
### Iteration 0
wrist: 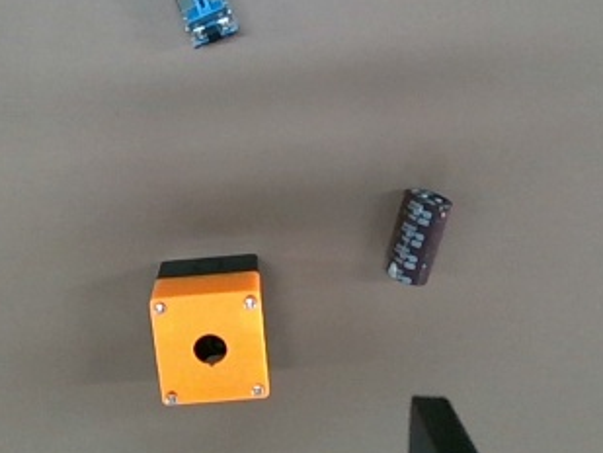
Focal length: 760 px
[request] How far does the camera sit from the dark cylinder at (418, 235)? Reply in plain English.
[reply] Around 52.4 cm.

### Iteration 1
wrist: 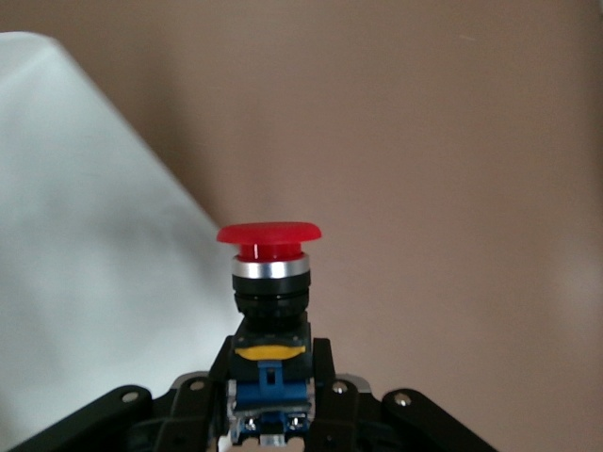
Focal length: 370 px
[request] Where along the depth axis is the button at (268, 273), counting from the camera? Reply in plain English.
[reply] I'd estimate 12.9 cm.
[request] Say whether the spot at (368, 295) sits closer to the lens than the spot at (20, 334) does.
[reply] No
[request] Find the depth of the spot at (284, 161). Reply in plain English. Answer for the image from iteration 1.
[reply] Approximately 40.8 cm.
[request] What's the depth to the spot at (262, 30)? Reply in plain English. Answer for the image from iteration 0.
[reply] Maybe 48.8 cm.
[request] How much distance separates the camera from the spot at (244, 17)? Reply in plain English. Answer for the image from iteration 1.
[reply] Looks like 40.2 cm.
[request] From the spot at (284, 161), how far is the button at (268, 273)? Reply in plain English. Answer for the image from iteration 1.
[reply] Roughly 29.3 cm in a straight line.
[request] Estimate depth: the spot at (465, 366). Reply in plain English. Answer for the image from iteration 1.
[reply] The camera is 43.6 cm from the spot at (465, 366).
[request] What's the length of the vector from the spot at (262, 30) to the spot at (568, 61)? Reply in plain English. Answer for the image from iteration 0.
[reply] I get 20.7 cm.
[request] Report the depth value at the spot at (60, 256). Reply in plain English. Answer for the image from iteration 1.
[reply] It's roughly 24.4 cm from the lens.
